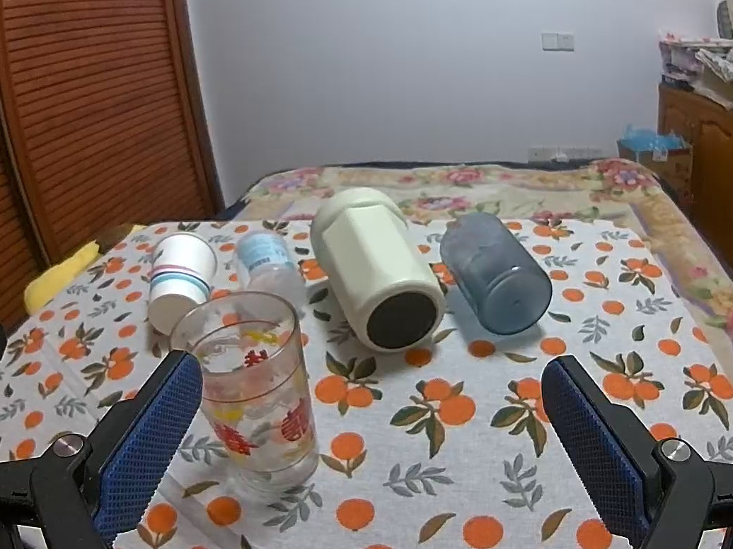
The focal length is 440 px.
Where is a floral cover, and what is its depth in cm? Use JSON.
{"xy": [525, 181], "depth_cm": 134.7}
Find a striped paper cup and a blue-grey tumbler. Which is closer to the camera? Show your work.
Striped paper cup: pixel (180, 277), depth ≈ 35.1 cm
Blue-grey tumbler: pixel (492, 280), depth ≈ 31.1 cm
Comparison: 31.1 < 35.1
Closer to the camera: blue-grey tumbler
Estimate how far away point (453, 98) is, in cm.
214.1
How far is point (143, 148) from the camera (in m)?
1.122
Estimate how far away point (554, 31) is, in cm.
189.0
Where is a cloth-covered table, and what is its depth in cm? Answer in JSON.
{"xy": [455, 506], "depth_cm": 20.1}
